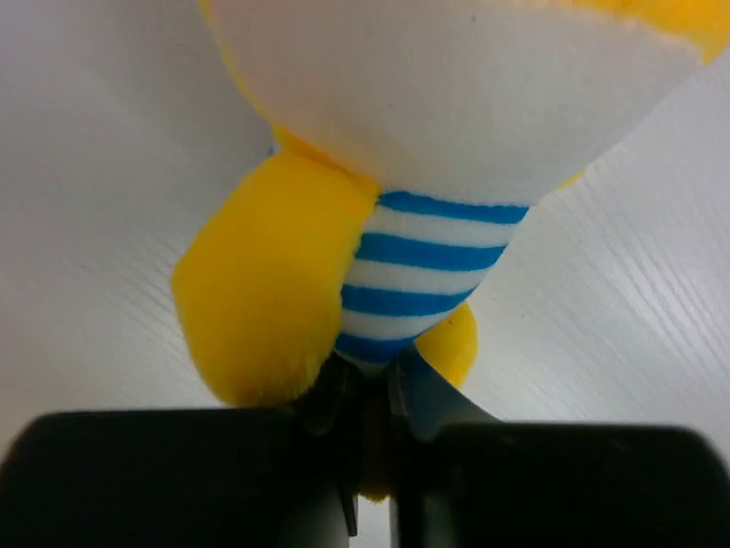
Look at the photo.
Of the surface at x=354, y=332 and the surface at x=149, y=259, which sits deeper in the scene? -> surface at x=149, y=259
Assess if the surface at x=57, y=96 is at a larger distance from the camera than the surface at x=446, y=271. Answer yes or no. -> yes
For this image, is the camera closer to the surface at x=14, y=174 or not, when compared with the surface at x=467, y=105? Answer yes or no. -> no
How far from the camera would you say the surface at x=16, y=376 is (m)? Leave out the unit. -> 0.154
How long would a straight line from the surface at x=14, y=174 to the surface at x=57, y=96 be (m)? Leave out the unit. -> 0.027
Q: distance between the surface at x=354, y=332 and the surface at x=467, y=105 (m)? Leave out the unit. -> 0.051
